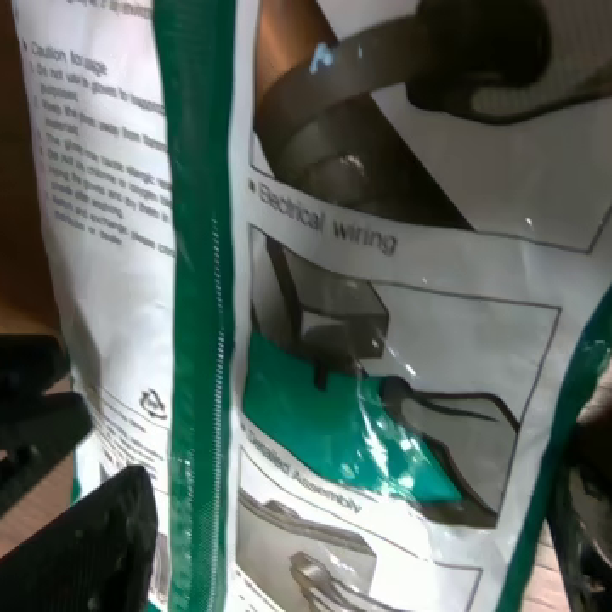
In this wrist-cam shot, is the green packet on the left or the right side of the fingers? right
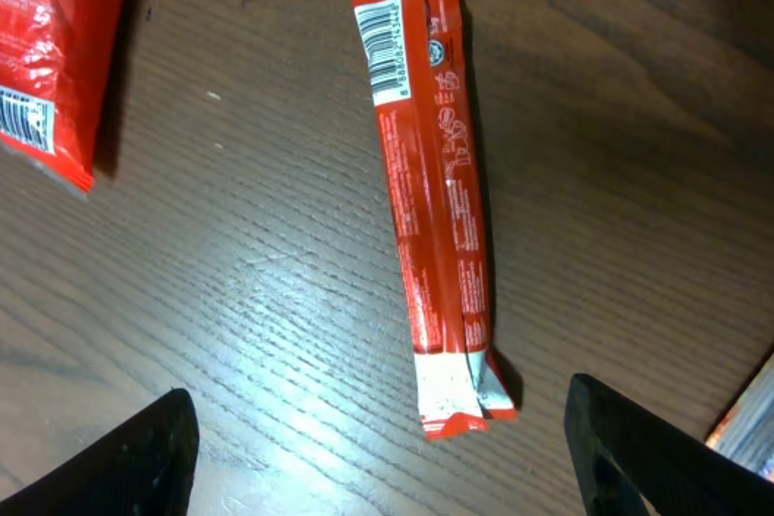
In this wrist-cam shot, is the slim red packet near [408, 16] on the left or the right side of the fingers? right
